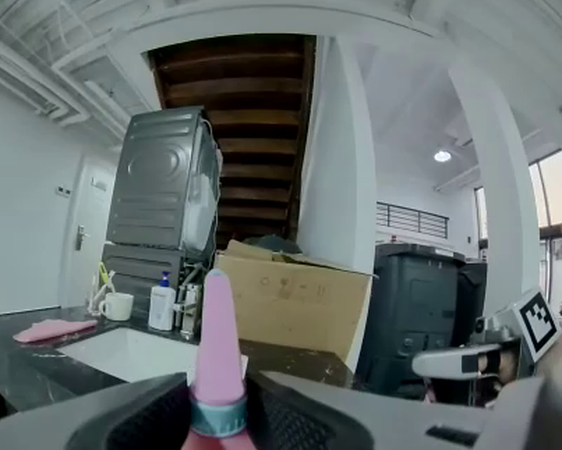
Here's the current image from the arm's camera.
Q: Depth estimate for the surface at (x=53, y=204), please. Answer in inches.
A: 59.4 inches
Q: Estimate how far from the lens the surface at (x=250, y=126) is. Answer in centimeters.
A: 192.5 centimeters
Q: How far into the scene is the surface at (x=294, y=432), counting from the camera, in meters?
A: 0.054 meters
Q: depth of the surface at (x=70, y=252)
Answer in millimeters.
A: 1730 millimeters
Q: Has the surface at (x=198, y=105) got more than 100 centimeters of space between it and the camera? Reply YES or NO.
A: YES
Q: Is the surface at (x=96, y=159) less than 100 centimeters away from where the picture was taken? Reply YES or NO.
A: NO
